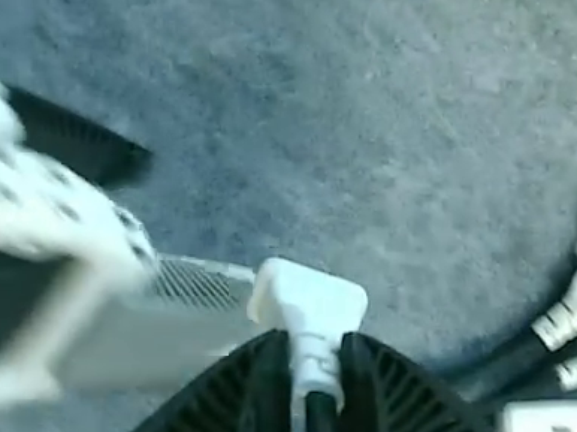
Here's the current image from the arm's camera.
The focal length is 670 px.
Question: When you look at this picture and think about how far things are from the camera, which would you say is nearer, point column 514, row 175 or the white two-prong plug at column 305, row 296?
Answer: the white two-prong plug at column 305, row 296

Question: What is the direct line distance between the white two-prong plug at column 305, row 296 and point column 331, row 226 (m)?
Answer: 0.101 metres

Question: Checking: how far is point column 322, row 85 from my camera right now (m)?
Answer: 0.259 metres

Question: the depth at point column 331, row 226 (m)?
Answer: 0.247 metres

Question: Checking: how far is point column 486, row 20 from my camera right now (m)?
Answer: 0.267 metres

Question: If you measured straight from point column 486, row 20 to point column 514, row 175 with a ruler, what would you get (m)?
Answer: 0.066 metres

Question: How much is the distance from point column 383, row 217 to point column 322, row 85 (m)?
Answer: 0.056 metres

